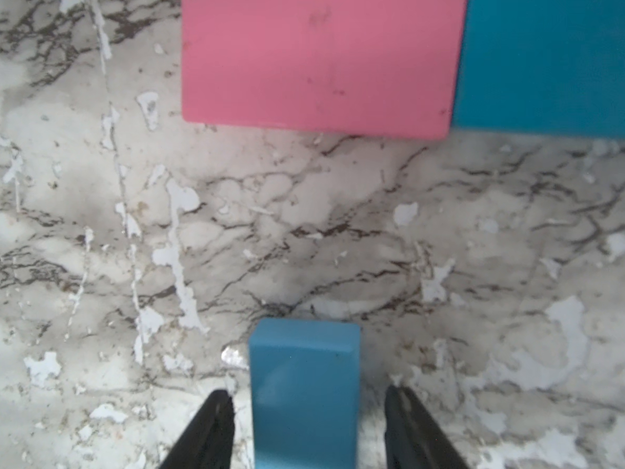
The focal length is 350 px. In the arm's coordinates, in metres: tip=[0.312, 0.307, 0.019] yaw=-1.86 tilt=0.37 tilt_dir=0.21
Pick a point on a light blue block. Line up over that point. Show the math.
Light blue block: pixel (305, 422)
Going straight down, the gripper lands at: (303, 413)
Gap right in the picture ≈ 0.001 m
Gap up in the picture ≈ 0.001 m
Picture right, in the arm's axes = (cos(yaw), sin(yaw)) = (cos(-1.86), sin(-1.86)) = (-0.285, -0.958)
Picture up, in the arm's axes = (-sin(yaw), cos(yaw)) = (0.958, -0.285)
Move = gap right × picture right + gap up × picture up = 0.001 × (-0.285, -0.958) + 0.001 × (0.958, -0.285) = (0.001, -0.001) m
Goal = tip + move = (0.312, 0.307) + (0.001, -0.001) = (0.313, 0.306) m
Distance to move = √(0.001² + (-0.001)²) = 0.001 m
Lined up already (within 0.02 m)? 0.001 < 0.02, so yes
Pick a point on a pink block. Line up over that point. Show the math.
Pink block: pixel (321, 59)
Going straight down, the gripper lands at: (303, 413)
Gap right in the picture ≈ 0.005 m
Gap up in the picture ≈ 0.083 m
Picture right, in the arm's axes = (cos(yaw), sin(yaw)) = (cos(-1.86), sin(-1.86)) = (-0.285, -0.958)
Picture up, in the arm's axes = (-sin(yaw), cos(yaw)) = (0.958, -0.285)
Move = gap right × picture right + gap up × picture up = 0.005 × (-0.285, -0.958) + 0.083 × (0.958, -0.285) = (0.078, -0.028) m
Goal = tip + move = (0.312, 0.307) + (0.078, -0.028) = (0.390, 0.279) m
Distance to move = √(0.078² + (-0.028)²) = 0.083 m
Lined up already (within 0.02 m)? 0.083 ≥ 0.02, so no
